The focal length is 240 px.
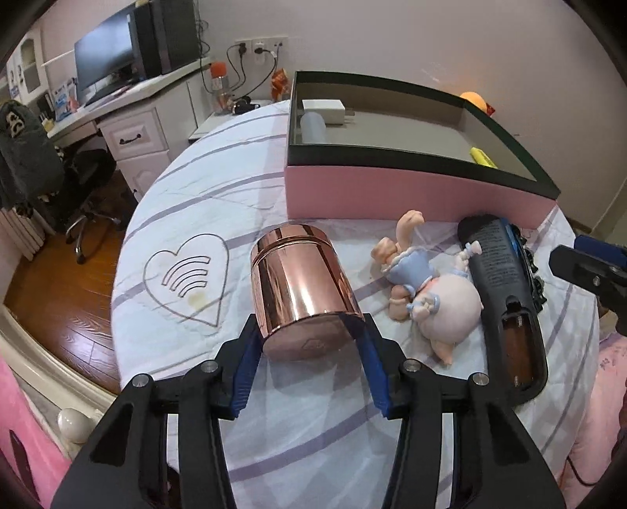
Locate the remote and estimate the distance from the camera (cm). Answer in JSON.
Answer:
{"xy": [505, 297], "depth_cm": 11.8}

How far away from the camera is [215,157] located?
0.22 meters

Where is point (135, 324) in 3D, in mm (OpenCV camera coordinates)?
(-109, 42, 120)

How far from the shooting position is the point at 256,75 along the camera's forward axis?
0.89m

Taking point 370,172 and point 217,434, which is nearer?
point 217,434

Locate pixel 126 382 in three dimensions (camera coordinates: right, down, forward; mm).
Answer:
(-110, 76, 101)

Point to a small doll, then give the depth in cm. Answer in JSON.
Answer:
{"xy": [427, 286], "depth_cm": 11.9}

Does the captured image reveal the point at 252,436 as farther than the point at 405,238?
No

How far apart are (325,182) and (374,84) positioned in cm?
24.9

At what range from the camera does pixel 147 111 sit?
55.4 cm

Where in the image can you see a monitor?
[113,58]

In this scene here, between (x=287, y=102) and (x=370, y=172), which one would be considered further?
(x=287, y=102)

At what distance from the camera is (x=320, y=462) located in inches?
3.30

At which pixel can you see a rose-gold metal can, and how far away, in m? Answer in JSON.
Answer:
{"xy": [303, 288], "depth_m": 0.096}

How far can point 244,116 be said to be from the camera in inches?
11.12

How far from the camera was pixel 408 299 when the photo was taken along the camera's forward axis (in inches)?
5.05

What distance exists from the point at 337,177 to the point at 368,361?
0.355 feet

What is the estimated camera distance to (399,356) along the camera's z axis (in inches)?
3.24

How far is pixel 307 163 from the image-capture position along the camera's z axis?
0.14 metres

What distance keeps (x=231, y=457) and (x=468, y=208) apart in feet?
0.77

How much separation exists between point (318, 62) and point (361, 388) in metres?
1.20
